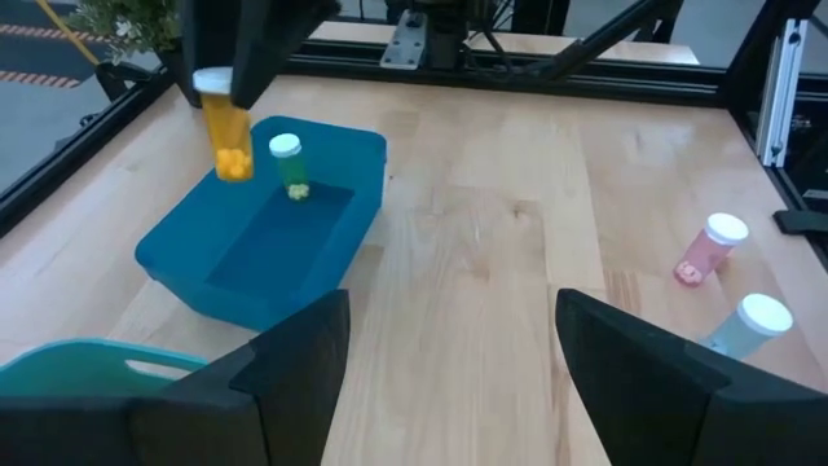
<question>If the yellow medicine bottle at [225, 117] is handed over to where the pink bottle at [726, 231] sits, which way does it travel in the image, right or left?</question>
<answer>right</answer>
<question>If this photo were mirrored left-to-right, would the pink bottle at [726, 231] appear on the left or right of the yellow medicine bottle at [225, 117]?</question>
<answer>left</answer>
